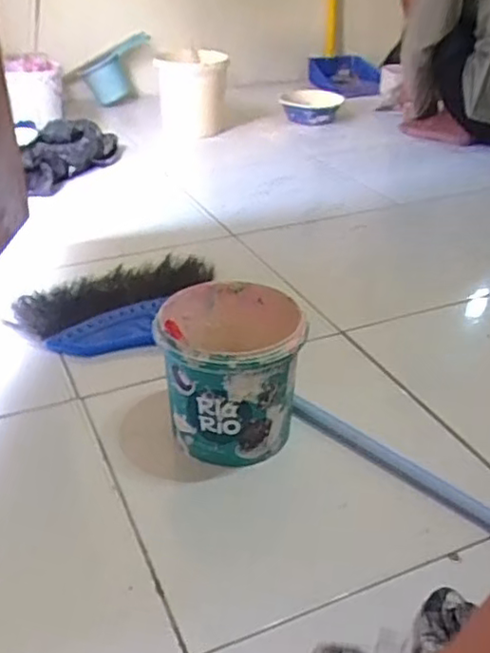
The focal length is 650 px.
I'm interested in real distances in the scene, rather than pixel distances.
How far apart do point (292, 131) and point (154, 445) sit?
123.4 centimetres

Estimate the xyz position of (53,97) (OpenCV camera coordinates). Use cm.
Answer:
(-44.8, -53.5, 154.0)

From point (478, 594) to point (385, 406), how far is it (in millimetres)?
335

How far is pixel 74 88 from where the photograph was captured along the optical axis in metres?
1.921

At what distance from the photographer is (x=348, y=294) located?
1.375m

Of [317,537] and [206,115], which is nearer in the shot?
[317,537]

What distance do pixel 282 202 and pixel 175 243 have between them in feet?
1.392

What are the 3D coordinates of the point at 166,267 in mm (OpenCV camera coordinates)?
(-127, -95, 1054)

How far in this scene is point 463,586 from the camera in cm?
58.3

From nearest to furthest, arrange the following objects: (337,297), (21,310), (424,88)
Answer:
(21,310) → (337,297) → (424,88)

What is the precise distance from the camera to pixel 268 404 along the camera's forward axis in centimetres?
67.7

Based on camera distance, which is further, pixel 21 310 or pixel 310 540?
pixel 21 310

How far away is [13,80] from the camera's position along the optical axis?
1.469 m

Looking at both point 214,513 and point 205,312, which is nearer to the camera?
point 214,513

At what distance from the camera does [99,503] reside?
2.218ft

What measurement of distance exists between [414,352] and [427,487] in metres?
0.303

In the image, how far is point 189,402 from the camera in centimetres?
68.1

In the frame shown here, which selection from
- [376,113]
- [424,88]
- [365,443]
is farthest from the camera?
[376,113]

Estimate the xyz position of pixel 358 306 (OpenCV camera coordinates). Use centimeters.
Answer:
(24.3, -4.3, 140.1)

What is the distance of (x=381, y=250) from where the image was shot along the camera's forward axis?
1.344 meters

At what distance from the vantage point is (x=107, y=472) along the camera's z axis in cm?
69.4

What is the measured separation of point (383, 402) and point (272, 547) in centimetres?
31.5

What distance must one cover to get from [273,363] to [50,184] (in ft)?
2.976
